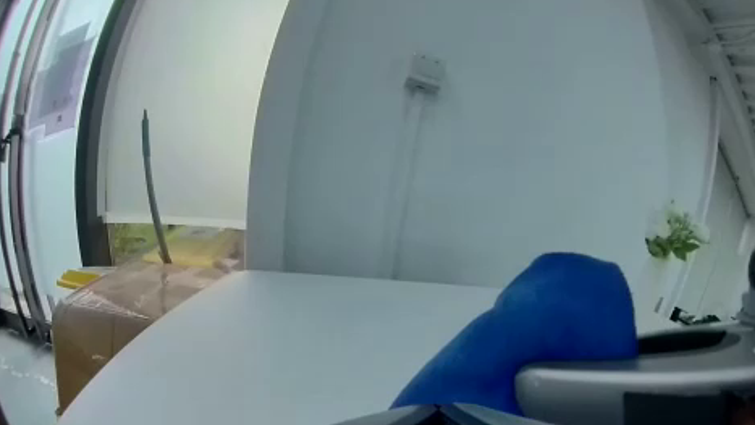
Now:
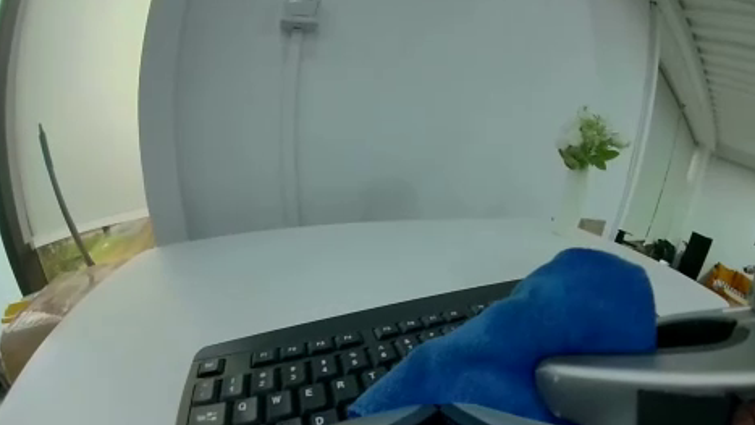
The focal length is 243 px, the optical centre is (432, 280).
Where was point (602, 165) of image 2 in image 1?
[683, 256]
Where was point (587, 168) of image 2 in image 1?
[668, 257]
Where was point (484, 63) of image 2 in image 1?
[575, 145]
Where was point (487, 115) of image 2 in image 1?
[573, 194]
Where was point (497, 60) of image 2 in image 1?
[585, 142]
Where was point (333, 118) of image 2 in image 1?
[442, 183]
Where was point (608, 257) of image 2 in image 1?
moved
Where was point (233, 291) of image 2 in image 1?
[371, 352]
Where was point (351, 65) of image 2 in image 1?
[464, 135]
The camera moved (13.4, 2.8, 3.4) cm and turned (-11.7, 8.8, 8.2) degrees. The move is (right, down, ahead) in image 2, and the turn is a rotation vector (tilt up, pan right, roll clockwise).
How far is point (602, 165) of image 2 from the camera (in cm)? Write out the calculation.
Match in image 1: (683, 256)
Lens distortion: too large to triangulate
Estimated depth ≈ 47.0 cm
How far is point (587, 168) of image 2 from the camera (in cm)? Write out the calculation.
Match in image 1: (668, 257)
Lens distortion: too large to triangulate
Estimated depth ≈ 50.4 cm
